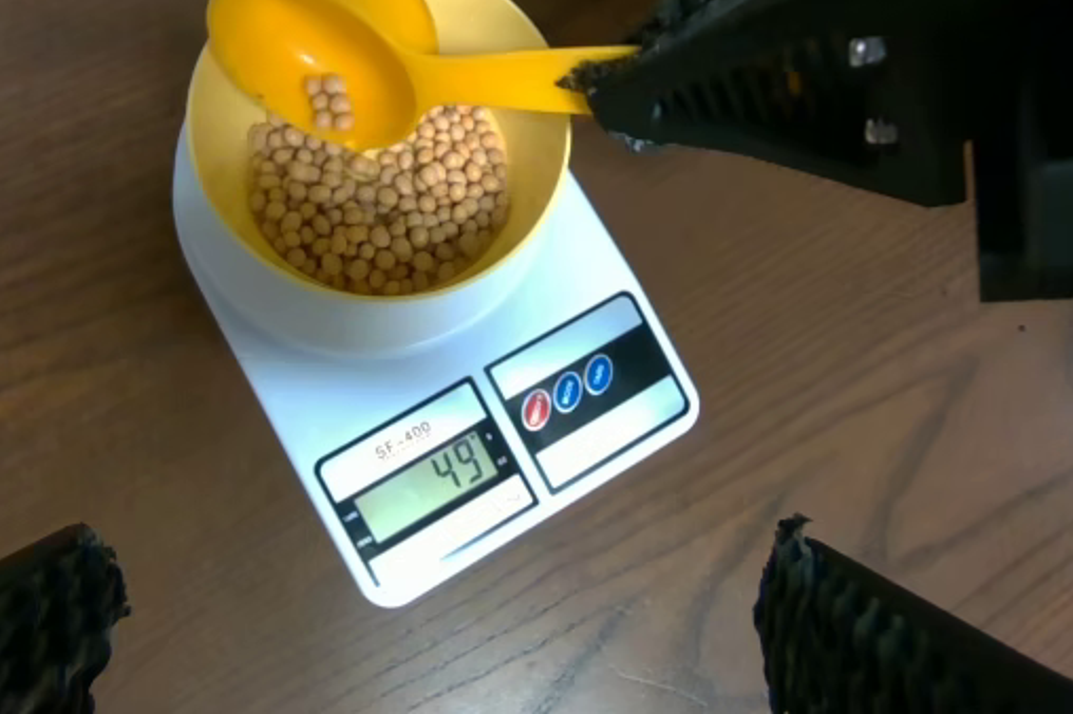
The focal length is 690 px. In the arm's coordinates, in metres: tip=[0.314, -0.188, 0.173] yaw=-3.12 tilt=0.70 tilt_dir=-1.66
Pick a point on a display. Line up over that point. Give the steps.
Display: pixel (438, 467)
Going straight down, the gripper lands at: (397, 531)
Gap right in the picture ≈ 0.014 m
Gap up in the picture ≈ 0.023 m
Picture right, in the arm's axes = (cos(yaw), sin(yaw)) = (cos(-3.12), sin(-3.12)) = (-1.000, -0.022)
Picture up, in the arm's axes = (-sin(yaw), cos(yaw)) = (0.022, -1.000)
Move = gap right × picture right + gap up × picture up = 0.014 × (-1.000, -0.022) + 0.023 × (0.022, -1.000) = (-0.013, -0.023) m
New position = tip + move = (0.314, -0.188) + (-0.013, -0.023) = (0.301, -0.211) m
Distance to move = √((-0.013)² + (-0.023)²) = 0.026 m
Lined up to begin with (within 0.02 m)? 0.026 ≥ 0.02, so no
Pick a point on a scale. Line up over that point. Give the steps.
Scale: pixel (396, 366)
Going straight down, the gripper lands at: (397, 531)
Gap right in the picture ≈ -0.002 m
Gap up in the picture ≈ 0.059 m
Picture right, in the arm's axes = (cos(yaw), sin(yaw)) = (cos(-3.12), sin(-3.12)) = (-1.000, -0.022)
Picture up, in the arm's axes = (-sin(yaw), cos(yaw)) = (0.022, -1.000)
Move = gap right × picture right + gap up × picture up = -0.002 × (-1.000, -0.022) + 0.059 × (0.022, -1.000) = (0.003, -0.059) m
New position = tip + move = (0.314, -0.188) + (0.003, -0.059) = (0.317, -0.247) m
Distance to move = √(0.003² + (-0.059)²) = 0.059 m
Lined up to begin with (within 0.02 m)? 0.059 ≥ 0.02, so no
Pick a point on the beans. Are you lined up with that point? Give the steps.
Beans: pixel (387, 195)
Going straight down, the gripper lands at: (397, 531)
Gap right in the picture ≈ -0.008 m
Gap up in the picture ≈ 0.113 m
Picture right, in the arm's axes = (cos(yaw), sin(yaw)) = (cos(-3.12), sin(-3.12)) = (-1.000, -0.022)
Picture up, in the arm's axes = (-sin(yaw), cos(yaw)) = (0.022, -1.000)
Move = gap right × picture right + gap up × picture up = -0.008 × (-1.000, -0.022) + 0.113 × (0.022, -1.000) = (0.010, -0.113) m
New position = tip + move = (0.314, -0.188) + (0.010, -0.113) = (0.324, -0.301) m
Distance to move = √(0.010² + (-0.113)²) = 0.113 m
Lined up (within 0.02 m)? 0.113 ≥ 0.02, so no
